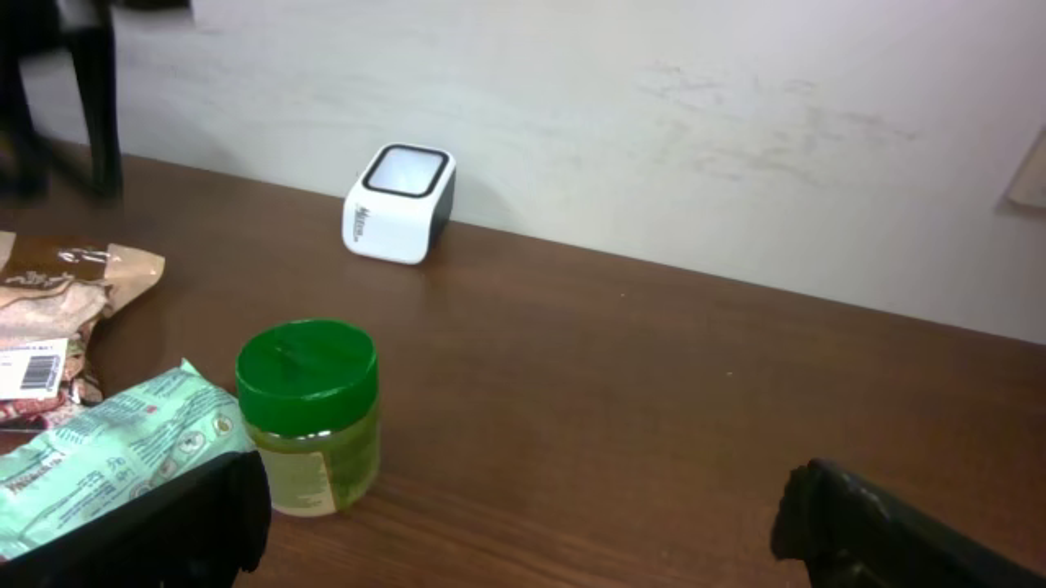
(1) I'm curious how long the green-lidded jar at (306,365) is.
A) 0.20 metres B) 0.10 metres C) 0.05 metres D) 0.02 metres
Solution: B)
(2) Width across the green-lidded jar at (306,365), please.
A) 0.03 metres B) 0.06 metres
Solution: B)
(3) Compute the depth of the brown rice pouch at (74,278) in camera coordinates.
A) 0.41 metres B) 0.82 metres
Solution: A)
(4) Camera-to-green-lidded jar at (306,365) range?
A) 0.51 metres B) 0.36 metres C) 0.72 metres D) 0.26 metres
Solution: D)
